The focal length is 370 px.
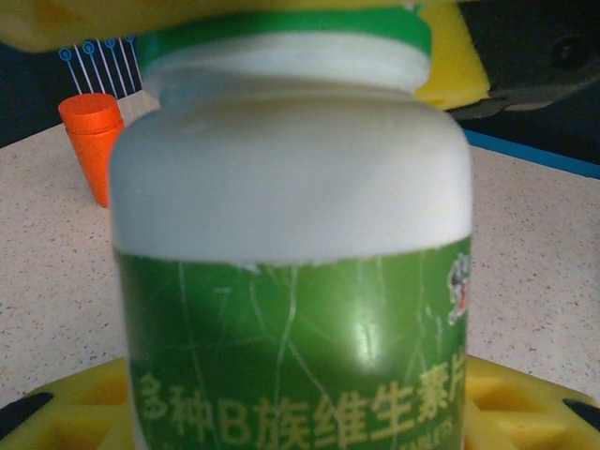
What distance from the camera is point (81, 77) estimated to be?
0.54 m

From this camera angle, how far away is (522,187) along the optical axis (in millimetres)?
444

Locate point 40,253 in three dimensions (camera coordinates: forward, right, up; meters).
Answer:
(0.345, -0.247, -0.028)

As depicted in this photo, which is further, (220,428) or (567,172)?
(567,172)

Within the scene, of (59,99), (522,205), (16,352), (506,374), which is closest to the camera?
(506,374)

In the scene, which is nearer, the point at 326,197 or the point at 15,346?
the point at 326,197

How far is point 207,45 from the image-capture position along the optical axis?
1.83 inches

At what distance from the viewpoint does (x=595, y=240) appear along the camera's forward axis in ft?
1.24

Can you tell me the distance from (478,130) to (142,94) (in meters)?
0.56

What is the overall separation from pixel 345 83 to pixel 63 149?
54.5 cm

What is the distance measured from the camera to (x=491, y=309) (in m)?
0.31

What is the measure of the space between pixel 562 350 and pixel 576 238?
0.15 meters

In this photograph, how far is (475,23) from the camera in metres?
0.07

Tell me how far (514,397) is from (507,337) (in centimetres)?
26.9

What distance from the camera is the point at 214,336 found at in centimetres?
4.6

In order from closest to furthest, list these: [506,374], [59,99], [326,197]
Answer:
[326,197]
[506,374]
[59,99]

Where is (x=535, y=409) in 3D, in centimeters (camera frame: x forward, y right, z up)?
(5.8, 3.8, -3.0)

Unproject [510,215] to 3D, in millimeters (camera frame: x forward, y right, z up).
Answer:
(404, 235, 10)

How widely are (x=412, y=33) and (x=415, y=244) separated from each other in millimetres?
30

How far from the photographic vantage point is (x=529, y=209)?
0.41 meters

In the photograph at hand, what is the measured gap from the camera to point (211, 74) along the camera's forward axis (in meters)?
0.05

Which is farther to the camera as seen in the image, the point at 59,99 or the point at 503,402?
the point at 59,99

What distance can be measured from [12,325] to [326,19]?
1.155ft
